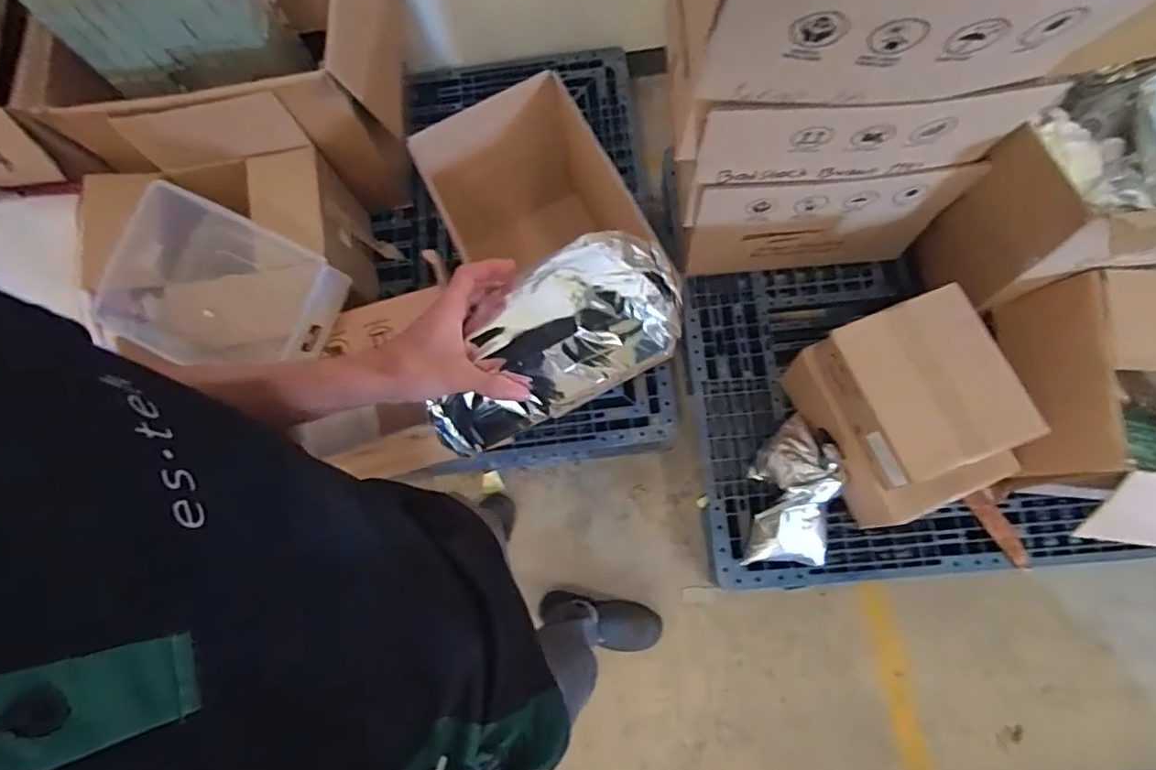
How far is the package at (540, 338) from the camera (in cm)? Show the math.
Edges: (426, 407), (675, 271)
True span ≈ 22.8 cm
Span in pixels = √((675 − 426)² + (407 − 271)²) = 284 px
Focal length ≈ 560 px
Depth = focal length × true span / span in pixels = 560 × 22.8 / 284 = 45.0 cm
